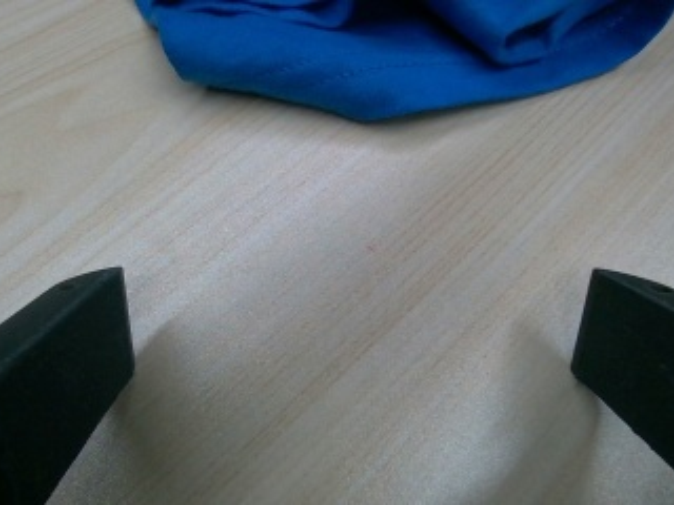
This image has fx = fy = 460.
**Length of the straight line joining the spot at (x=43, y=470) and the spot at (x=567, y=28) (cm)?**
Best guess: 15.7 cm.

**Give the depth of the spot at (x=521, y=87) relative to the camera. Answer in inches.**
About 5.2 in from the camera.

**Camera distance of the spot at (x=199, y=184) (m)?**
I'd estimate 0.116 m.

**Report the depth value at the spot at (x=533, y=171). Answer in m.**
About 0.123 m.

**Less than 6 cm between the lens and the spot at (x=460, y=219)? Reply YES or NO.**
NO.

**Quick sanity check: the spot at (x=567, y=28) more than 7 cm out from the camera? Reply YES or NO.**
YES.

